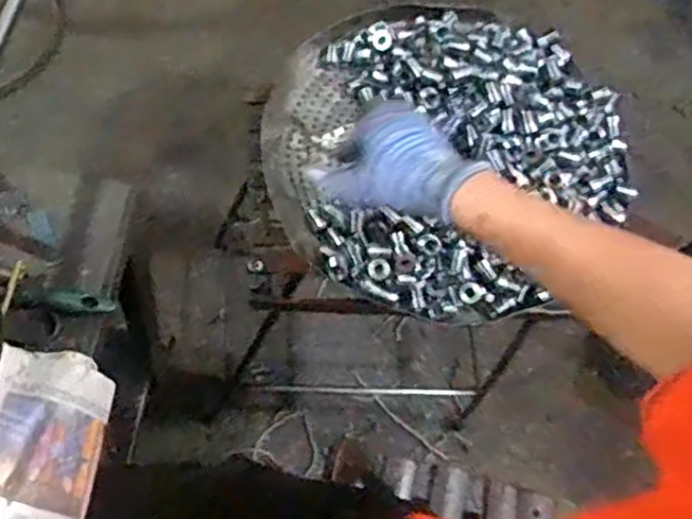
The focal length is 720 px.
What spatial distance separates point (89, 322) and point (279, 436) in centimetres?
76.4

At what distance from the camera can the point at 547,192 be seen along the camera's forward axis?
0.755 meters

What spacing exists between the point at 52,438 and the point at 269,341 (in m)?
0.871

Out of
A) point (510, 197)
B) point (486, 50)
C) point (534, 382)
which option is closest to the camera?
point (510, 197)

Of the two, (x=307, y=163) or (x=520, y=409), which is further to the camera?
(x=520, y=409)

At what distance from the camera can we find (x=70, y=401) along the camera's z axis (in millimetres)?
589

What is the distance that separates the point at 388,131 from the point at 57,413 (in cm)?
35.5

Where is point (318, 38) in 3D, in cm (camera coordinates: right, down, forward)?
(-3.7, -26.0, 85.0)

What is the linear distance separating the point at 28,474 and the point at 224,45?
5.982 feet

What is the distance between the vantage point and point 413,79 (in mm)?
813

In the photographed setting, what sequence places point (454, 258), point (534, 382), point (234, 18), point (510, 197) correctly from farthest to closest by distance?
point (234, 18), point (534, 382), point (454, 258), point (510, 197)

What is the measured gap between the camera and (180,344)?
138.5 cm

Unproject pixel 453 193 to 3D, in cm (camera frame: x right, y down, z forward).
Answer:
(7.2, -4.7, 52.8)

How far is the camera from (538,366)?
54.26 inches

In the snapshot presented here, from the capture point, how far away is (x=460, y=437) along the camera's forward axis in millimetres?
1420

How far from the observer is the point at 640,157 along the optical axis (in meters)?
1.803

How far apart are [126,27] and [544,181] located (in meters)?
1.811

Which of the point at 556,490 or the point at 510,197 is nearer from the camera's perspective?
the point at 510,197

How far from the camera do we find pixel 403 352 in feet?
4.698

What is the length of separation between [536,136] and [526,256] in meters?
0.296

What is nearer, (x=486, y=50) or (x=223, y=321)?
(x=486, y=50)

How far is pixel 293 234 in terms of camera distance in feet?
2.444

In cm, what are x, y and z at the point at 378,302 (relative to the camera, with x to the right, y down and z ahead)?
(2.8, 4.2, 73.0)
